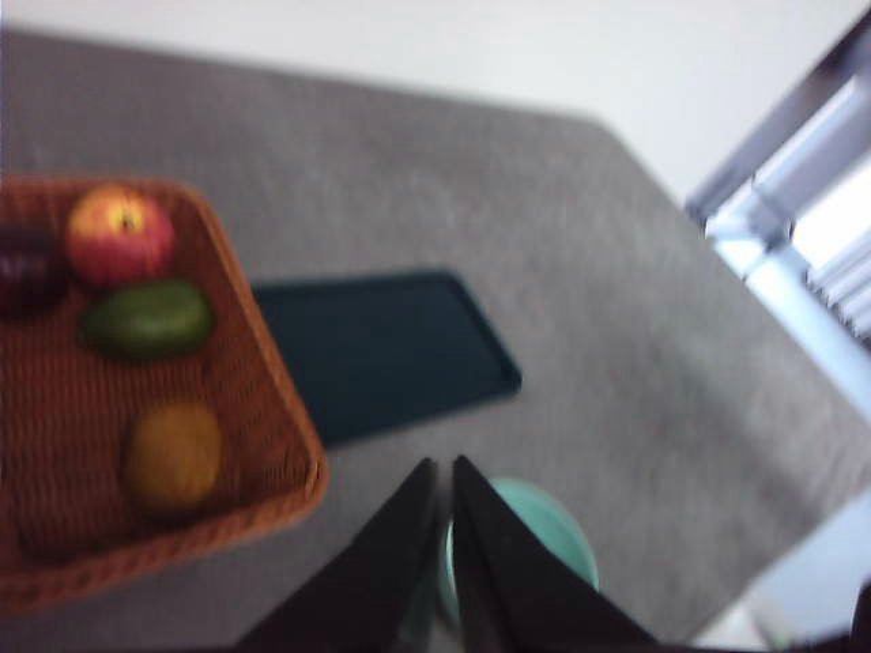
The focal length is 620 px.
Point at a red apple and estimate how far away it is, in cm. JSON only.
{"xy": [119, 231], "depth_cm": 41.5}
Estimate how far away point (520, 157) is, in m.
0.94
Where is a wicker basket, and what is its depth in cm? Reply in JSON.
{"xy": [74, 540], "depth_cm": 35.2}
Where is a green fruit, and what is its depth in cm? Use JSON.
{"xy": [150, 320], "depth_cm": 40.7}
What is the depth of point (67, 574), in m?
0.29
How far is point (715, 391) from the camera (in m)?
0.78
